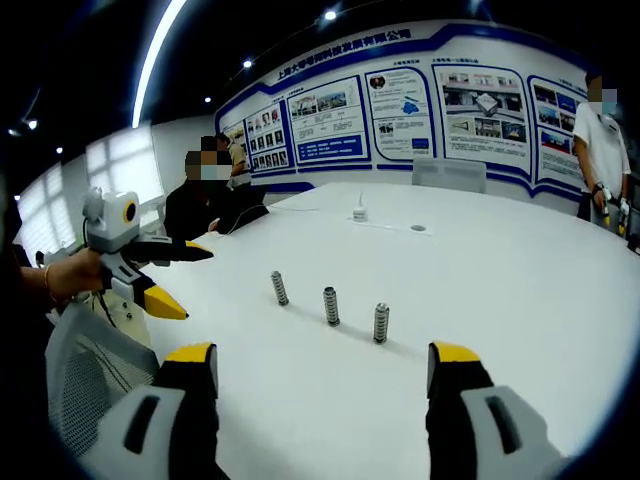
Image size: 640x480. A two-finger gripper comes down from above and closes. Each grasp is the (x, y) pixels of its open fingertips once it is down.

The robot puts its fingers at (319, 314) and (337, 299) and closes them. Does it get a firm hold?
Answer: Yes

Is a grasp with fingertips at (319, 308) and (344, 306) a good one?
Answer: Yes

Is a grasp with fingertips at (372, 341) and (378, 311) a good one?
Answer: Yes

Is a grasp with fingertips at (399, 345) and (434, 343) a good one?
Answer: No

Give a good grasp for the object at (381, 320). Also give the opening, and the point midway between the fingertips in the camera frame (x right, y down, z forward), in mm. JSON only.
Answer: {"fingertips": [[365, 314], [397, 338]], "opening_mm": 53, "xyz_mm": [65, 90, 222]}

